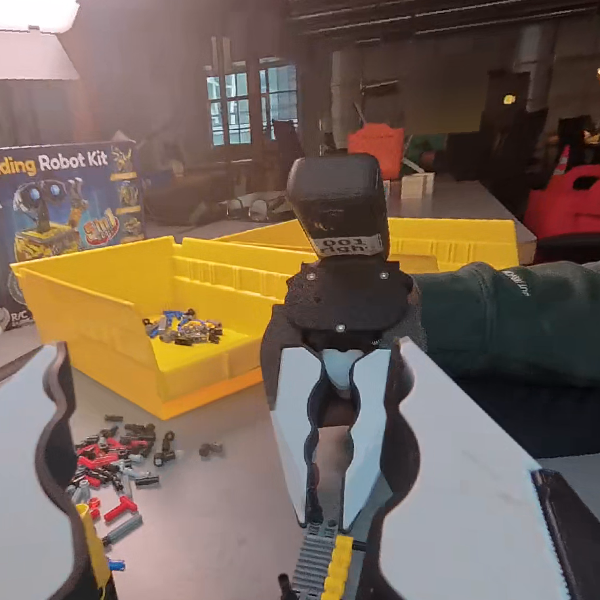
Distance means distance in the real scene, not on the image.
- Based on this photo, what's the distance between pixel (174, 589) and pixel (321, 330)?
- 6.4 inches
- Based on this photo, what's the distance between pixel (269, 271) and pixel (201, 553)?
- 14.0 inches
- Based on this photo, what's the distance between pixel (389, 164) and pixel (63, 171)?
- 109.5 inches
- Depth estimate for pixel (12, 498), please.
- 2.9 inches
- So which is further, pixel (269, 271) or pixel (63, 171)?
- Pixel (63, 171)
